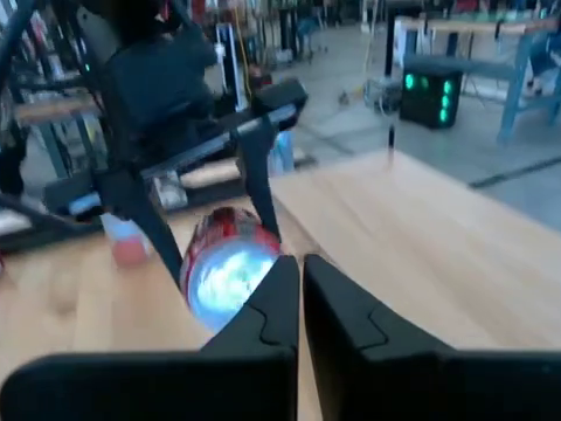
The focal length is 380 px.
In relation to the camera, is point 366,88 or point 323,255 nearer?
point 323,255

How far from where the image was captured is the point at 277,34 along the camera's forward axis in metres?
4.901

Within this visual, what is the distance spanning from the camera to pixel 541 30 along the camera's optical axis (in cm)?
262.4

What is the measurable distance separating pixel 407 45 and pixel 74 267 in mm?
3762

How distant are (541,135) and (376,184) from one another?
3168 millimetres

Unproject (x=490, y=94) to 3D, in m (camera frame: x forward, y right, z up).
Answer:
(3.104, 1.670, 0.929)

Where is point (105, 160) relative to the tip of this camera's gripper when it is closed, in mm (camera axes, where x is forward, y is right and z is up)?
(126, -116, 50)

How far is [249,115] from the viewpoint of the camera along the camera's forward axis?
25.3cm

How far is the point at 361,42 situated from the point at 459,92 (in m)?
2.480

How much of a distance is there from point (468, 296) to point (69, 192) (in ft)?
0.931

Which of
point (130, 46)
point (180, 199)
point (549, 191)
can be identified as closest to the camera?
point (130, 46)

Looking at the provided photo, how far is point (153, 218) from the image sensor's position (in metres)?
0.234

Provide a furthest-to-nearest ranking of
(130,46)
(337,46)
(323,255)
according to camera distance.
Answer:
(337,46) → (323,255) → (130,46)

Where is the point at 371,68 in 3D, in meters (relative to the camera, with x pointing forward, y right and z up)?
(4.662, 1.094, 1.726)

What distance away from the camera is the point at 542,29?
261.8cm

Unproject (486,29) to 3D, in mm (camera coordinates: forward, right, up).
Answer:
(2697, 1431, 1256)

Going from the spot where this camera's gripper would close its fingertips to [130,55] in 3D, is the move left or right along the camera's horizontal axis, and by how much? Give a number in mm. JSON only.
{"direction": "left", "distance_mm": 82}

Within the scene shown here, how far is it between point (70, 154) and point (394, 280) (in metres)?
2.078

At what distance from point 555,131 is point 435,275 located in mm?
3378

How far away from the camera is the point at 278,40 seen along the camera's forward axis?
498.0 centimetres

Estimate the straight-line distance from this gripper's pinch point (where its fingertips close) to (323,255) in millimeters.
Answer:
248

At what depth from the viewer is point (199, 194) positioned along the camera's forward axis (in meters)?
0.756

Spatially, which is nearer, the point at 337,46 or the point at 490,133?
the point at 490,133

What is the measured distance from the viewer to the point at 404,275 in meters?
0.313

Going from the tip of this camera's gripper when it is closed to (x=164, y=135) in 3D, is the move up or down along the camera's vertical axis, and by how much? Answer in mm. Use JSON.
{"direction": "up", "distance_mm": 63}

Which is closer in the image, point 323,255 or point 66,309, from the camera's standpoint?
point 323,255

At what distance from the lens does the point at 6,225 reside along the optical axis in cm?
69.7
